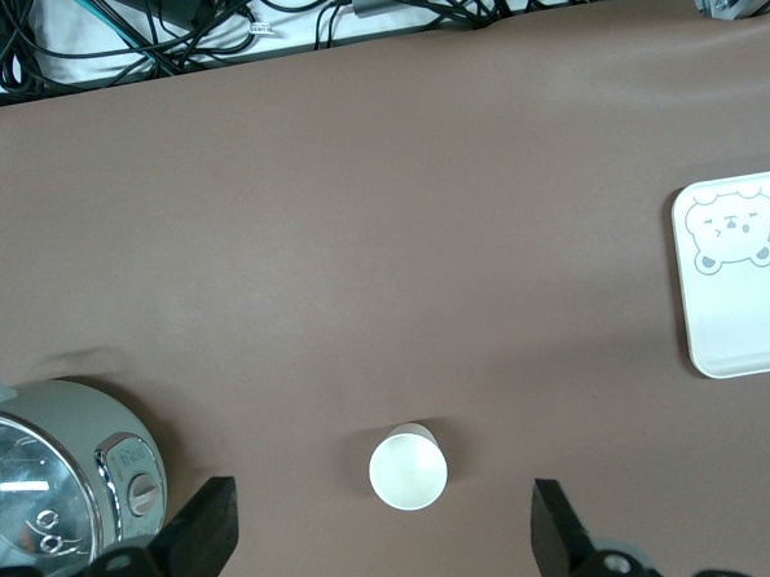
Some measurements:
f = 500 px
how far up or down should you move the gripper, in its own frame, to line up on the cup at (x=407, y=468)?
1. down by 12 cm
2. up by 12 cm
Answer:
1.
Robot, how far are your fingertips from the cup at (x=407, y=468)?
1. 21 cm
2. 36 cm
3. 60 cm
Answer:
2.
